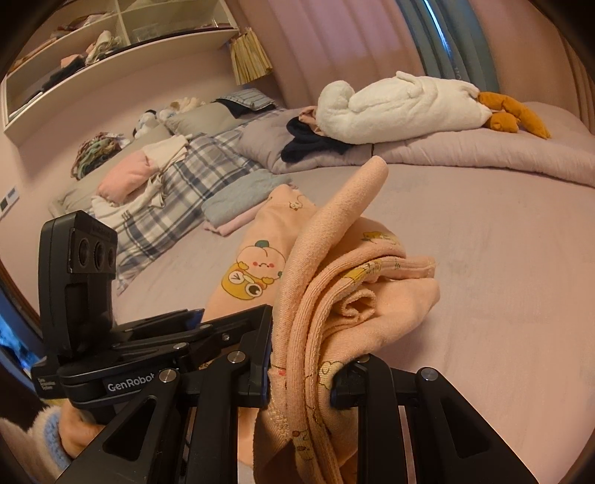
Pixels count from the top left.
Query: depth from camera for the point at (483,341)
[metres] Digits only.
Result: 0.159
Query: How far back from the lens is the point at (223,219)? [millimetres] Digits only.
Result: 589
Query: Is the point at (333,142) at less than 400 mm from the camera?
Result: No
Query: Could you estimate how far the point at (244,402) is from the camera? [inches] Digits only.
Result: 2.6
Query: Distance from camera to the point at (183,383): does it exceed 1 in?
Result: Yes
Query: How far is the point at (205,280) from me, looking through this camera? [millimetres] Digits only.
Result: 450
